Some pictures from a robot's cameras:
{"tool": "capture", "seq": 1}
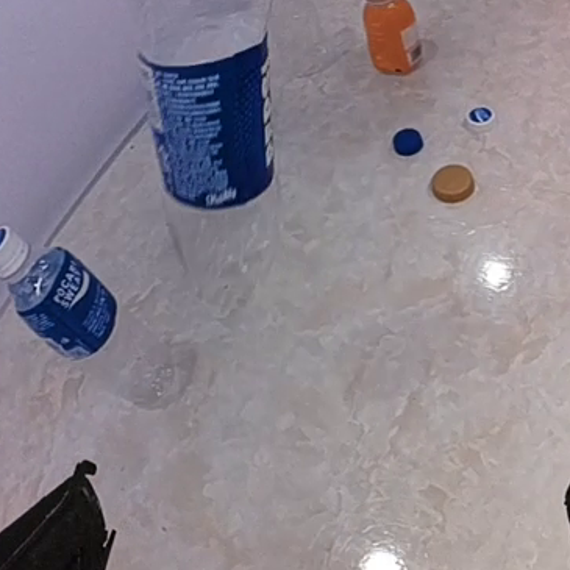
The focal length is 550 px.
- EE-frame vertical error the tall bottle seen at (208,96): 5cm up
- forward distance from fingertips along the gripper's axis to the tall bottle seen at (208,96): 12cm
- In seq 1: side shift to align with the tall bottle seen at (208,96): 4cm to the left
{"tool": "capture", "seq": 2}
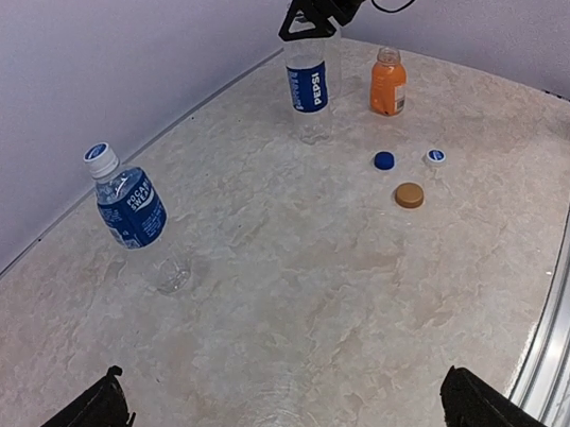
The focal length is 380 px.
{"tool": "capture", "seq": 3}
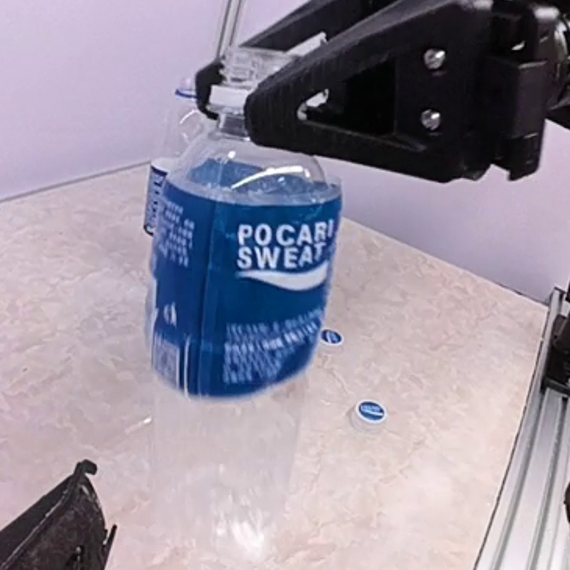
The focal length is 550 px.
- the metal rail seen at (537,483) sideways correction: 20cm to the right
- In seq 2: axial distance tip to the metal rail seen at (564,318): 18cm
